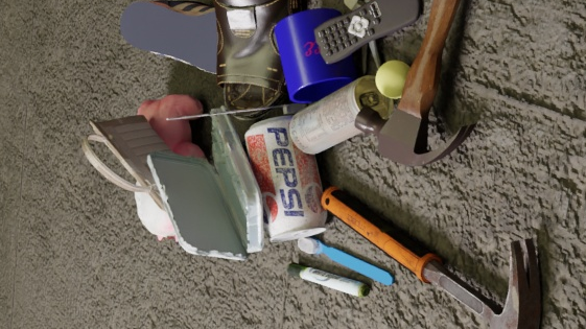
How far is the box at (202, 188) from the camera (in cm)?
115.5
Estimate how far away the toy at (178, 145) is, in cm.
138.1
